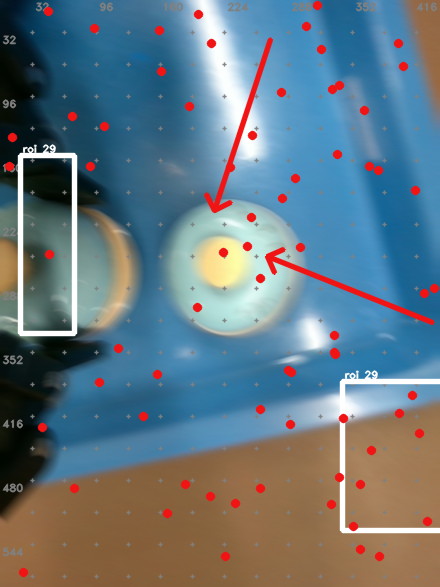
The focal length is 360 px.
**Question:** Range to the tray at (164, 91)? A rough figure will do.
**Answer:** I'd estimate 18 centimeters.

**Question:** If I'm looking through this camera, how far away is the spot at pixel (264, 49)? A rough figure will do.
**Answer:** Its depth is about 18 centimeters.

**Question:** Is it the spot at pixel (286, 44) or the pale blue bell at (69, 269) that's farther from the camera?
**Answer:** I'd go with the spot at pixel (286, 44).

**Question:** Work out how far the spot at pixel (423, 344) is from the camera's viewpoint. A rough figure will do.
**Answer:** That's 15 centimeters.

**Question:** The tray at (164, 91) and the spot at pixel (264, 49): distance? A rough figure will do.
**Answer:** Estimated: 5 centimeters.

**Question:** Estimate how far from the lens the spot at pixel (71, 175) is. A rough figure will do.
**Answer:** Somewhere near 13 centimeters.

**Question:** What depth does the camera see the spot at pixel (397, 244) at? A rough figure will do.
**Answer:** Close to 16 centimeters.

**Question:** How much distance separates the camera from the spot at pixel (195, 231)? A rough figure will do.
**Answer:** It's 15 centimeters away.

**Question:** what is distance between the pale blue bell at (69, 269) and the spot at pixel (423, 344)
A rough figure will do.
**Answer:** They're about 15 centimeters apart.

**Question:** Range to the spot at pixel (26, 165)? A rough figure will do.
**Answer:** About 10 centimeters from the camera.

